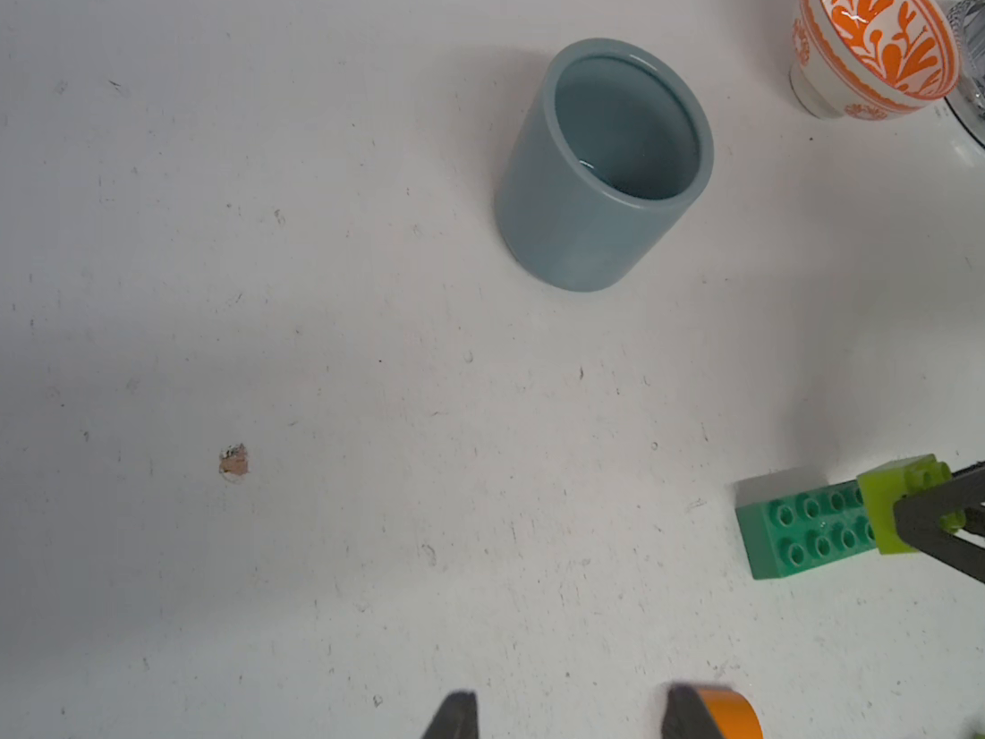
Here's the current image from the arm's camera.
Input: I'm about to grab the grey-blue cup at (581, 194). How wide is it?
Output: 0.072 meters
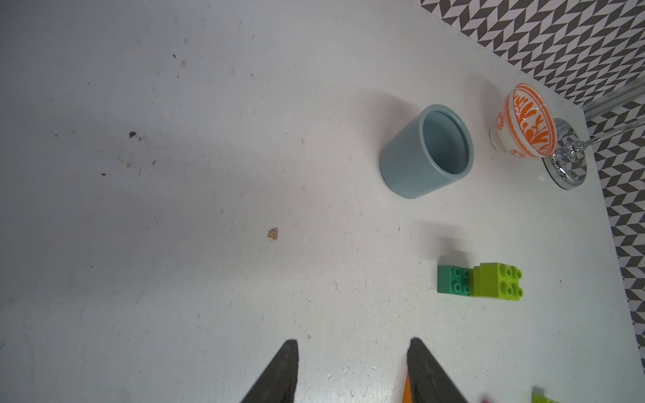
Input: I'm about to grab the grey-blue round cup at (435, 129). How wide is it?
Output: 0.070 meters
